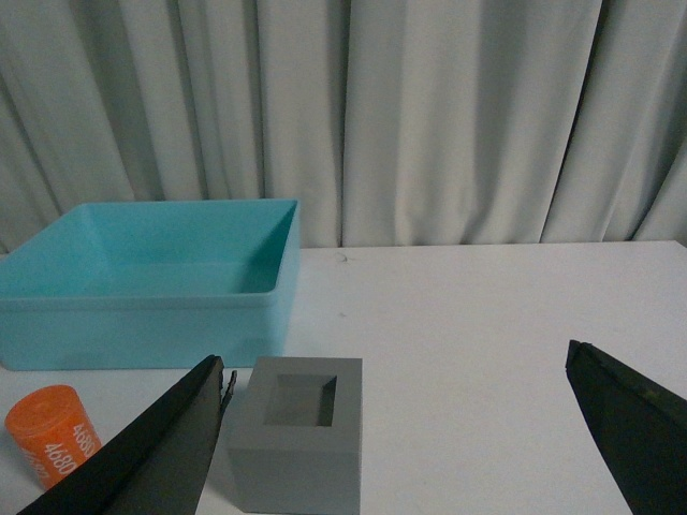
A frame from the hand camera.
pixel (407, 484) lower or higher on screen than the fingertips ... lower
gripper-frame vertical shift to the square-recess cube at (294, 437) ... 180 mm down
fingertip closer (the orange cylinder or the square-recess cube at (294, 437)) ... the square-recess cube
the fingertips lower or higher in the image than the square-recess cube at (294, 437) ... higher
